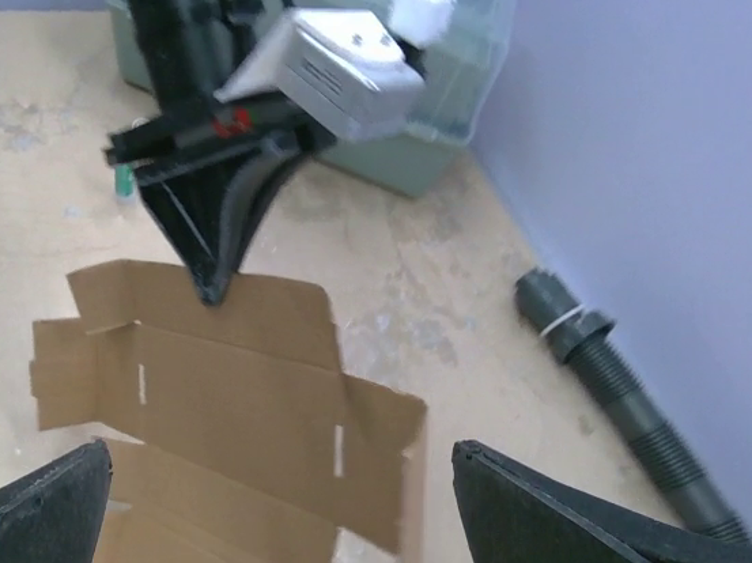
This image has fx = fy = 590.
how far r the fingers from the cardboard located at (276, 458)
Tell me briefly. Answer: About 203 millimetres.
